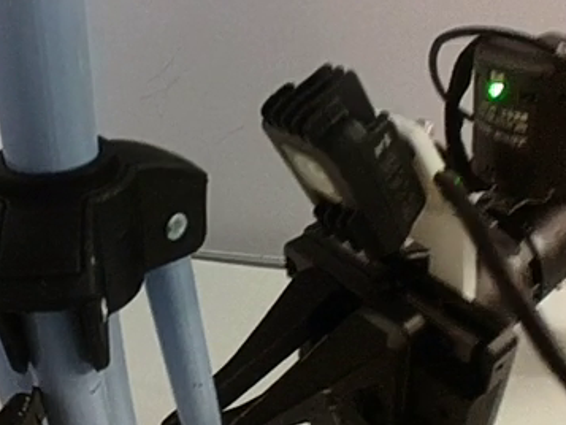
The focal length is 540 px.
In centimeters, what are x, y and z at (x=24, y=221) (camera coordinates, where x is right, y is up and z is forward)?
(-4.8, -0.2, 9.2)

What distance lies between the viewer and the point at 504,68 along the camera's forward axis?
187 millimetres

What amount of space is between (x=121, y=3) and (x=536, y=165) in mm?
512

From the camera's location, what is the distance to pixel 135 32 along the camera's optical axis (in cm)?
57.7

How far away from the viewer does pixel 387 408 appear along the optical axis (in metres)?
0.179

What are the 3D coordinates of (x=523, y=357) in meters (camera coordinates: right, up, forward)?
(0.254, -0.154, 0.519)

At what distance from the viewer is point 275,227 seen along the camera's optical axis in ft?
2.219

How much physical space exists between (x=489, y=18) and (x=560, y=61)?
0.406m

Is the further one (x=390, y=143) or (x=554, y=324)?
(x=554, y=324)

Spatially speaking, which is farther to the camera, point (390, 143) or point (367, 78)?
point (367, 78)

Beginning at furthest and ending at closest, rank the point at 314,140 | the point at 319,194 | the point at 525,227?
1. the point at 525,227
2. the point at 319,194
3. the point at 314,140

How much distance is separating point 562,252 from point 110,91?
1.780ft

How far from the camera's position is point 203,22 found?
1.862 ft

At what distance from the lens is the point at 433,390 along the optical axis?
0.573 feet

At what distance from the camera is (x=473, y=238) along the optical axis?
16.1cm

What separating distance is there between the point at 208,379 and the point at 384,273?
77 mm

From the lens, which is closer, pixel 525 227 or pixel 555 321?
pixel 525 227

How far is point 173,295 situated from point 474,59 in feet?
0.487

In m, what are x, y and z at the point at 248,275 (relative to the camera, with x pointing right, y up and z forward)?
(-0.040, -0.074, 0.640)

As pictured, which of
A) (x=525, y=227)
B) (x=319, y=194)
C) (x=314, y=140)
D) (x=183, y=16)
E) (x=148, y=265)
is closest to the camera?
(x=148, y=265)

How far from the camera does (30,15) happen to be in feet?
0.276

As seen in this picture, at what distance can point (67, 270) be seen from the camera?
3.58 inches
